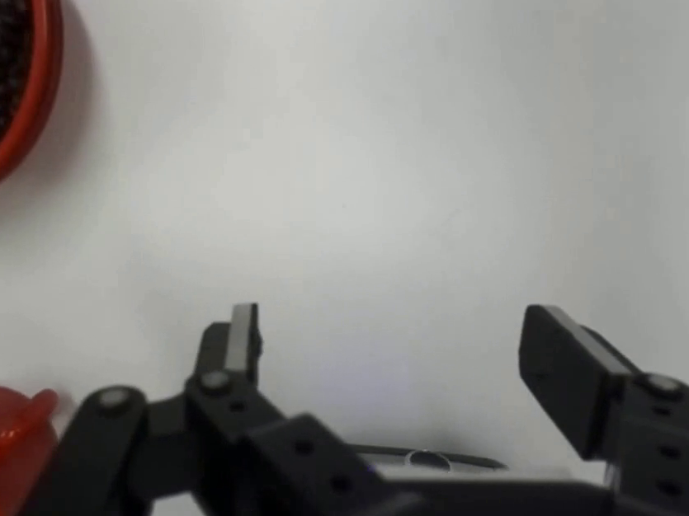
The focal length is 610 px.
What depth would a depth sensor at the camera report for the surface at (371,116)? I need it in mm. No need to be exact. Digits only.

316

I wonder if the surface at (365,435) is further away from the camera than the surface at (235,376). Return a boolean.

true

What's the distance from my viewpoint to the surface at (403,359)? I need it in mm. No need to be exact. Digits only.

344

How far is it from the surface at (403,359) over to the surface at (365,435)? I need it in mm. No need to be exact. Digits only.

51

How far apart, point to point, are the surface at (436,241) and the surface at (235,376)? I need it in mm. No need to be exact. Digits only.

223

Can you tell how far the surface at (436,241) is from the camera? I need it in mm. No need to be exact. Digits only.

330

